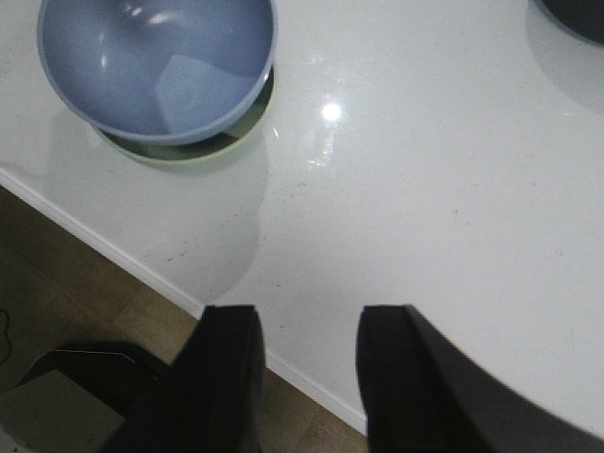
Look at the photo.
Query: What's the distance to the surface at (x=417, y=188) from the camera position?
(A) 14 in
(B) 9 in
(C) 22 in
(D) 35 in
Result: A
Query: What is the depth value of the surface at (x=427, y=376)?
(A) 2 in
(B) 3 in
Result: B
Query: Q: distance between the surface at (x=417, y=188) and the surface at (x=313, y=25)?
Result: 7 in.
